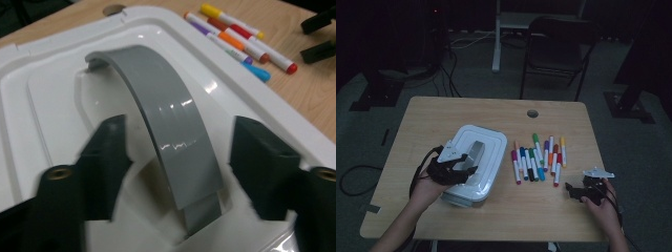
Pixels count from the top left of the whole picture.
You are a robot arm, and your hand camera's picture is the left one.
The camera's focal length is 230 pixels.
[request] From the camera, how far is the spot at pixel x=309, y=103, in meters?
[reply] Close to 0.317 meters.
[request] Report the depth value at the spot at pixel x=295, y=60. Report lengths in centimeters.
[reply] 36.7 centimeters, roughly.
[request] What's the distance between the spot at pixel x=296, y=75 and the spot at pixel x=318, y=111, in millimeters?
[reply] Straight line: 70 millimeters.
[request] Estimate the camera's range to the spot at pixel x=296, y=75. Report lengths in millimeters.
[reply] Estimated at 348 millimeters.
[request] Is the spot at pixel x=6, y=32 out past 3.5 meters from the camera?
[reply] no
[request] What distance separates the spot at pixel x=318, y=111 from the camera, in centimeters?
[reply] Depth: 30.9 centimeters.
